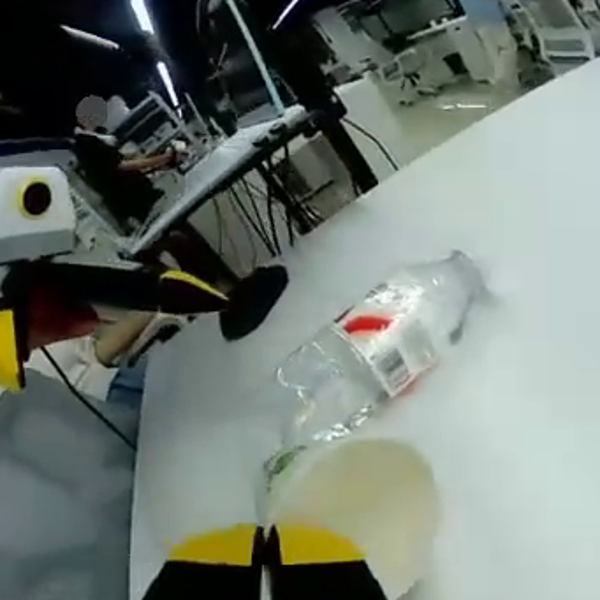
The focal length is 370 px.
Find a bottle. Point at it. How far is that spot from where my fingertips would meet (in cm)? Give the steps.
Where the fingertips would meet: at (288, 506), depth ≈ 12.8 cm
Bottle: at (400, 331), depth ≈ 19.5 cm
Forward = object depth - fingertip depth = 19.5 - 12.8 = 6.7 cm
Right of the fingertips ≈ 6.8 cm
Down from the fingertips ≈ -6.8 cm
Distance = sqrt(forward^2 + right^2 + down^2) = sqrt(6.7^2 + 6.8^2 + (-6.8)^2) = 11.7 cm
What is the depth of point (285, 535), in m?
0.099
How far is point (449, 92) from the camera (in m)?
2.913
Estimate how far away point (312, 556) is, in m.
0.086
